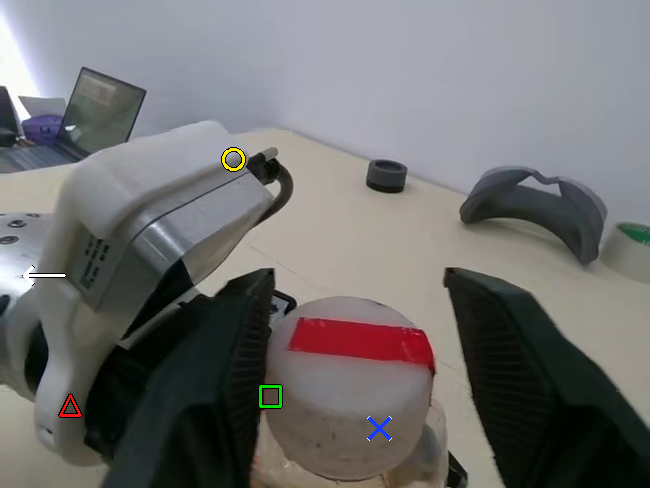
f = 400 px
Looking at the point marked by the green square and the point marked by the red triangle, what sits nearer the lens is the point marked by the green square.
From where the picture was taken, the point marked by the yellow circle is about 10.4 cm away.
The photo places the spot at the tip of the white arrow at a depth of 14.1 cm.
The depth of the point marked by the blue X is 8.3 cm.
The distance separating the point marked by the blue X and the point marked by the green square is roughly 2.5 cm.
